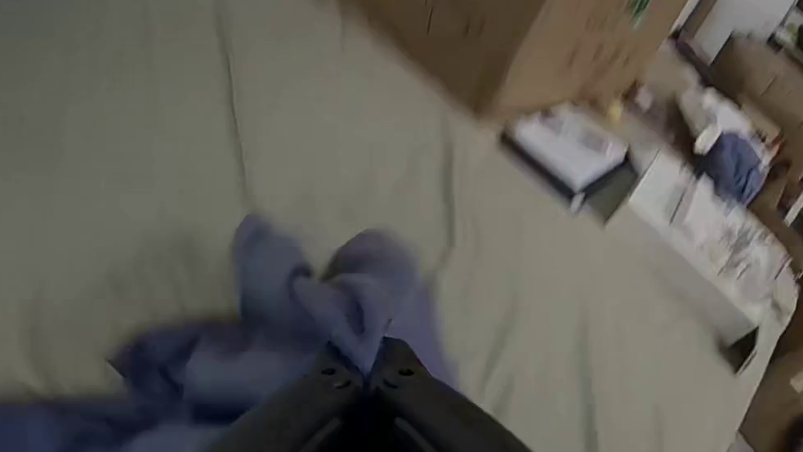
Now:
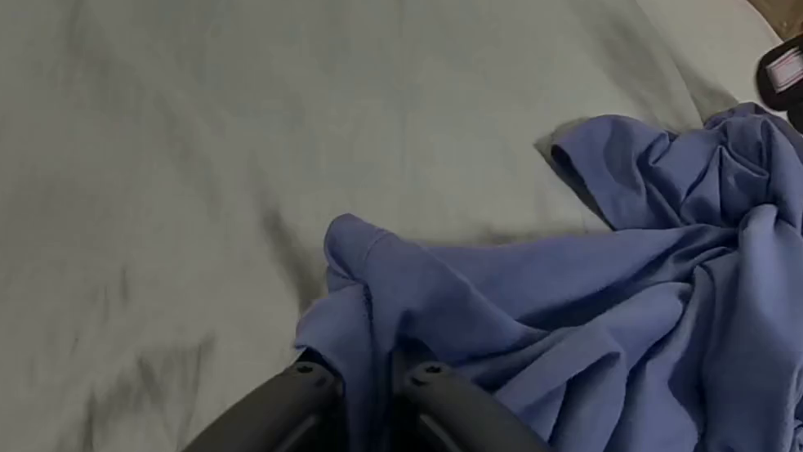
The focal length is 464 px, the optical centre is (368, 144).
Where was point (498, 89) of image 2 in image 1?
[76, 334]
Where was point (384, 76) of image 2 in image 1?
[6, 342]
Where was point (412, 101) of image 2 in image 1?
[21, 358]
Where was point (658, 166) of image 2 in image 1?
[177, 378]
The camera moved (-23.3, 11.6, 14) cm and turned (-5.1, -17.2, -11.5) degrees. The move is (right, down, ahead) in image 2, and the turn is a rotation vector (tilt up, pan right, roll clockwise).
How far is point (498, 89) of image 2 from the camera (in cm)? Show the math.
Same point in image 1: (76, 334)
Lens distortion: too large to triangulate
Depth by eye ≈ 24.8 cm
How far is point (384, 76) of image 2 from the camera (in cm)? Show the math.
Same point in image 1: (6, 342)
Lens distortion: too large to triangulate
Depth by eye ≈ 23.5 cm
